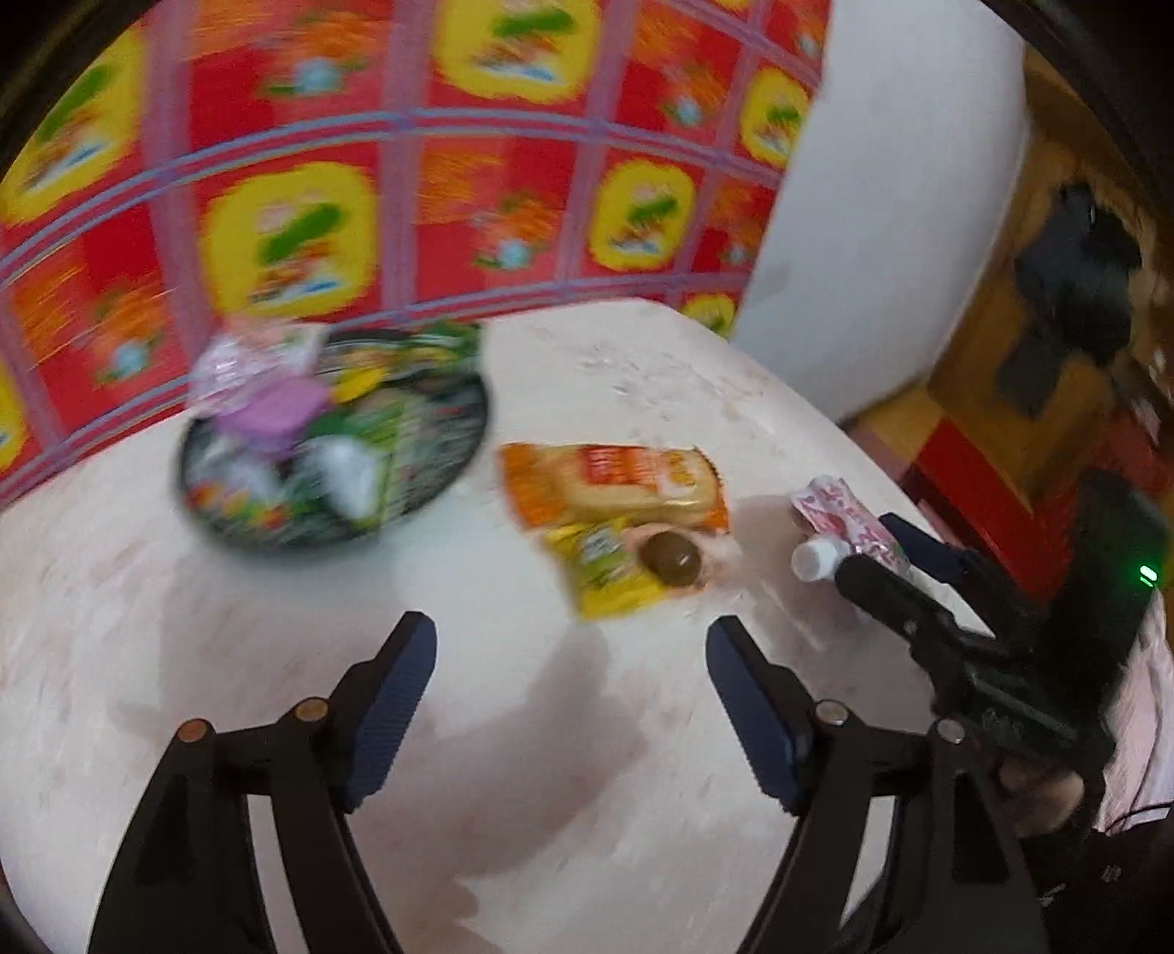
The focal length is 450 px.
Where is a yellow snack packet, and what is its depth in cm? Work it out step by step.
Pixel: (609, 581)
Opposite edges: (587, 524), (628, 612)
Apparent span = sqrt((628 - 587)**2 + (612 - 524)**2) = 97 px
Real span ~ 3.8 cm
Distance = focal length * real span / apparent span = 450 * 3.8 / 97 = 17.6 cm
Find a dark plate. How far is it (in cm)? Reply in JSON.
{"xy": [450, 439], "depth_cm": 21.0}
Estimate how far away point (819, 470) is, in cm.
25.2
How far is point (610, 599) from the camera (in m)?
0.169
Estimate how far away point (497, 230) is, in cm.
28.8
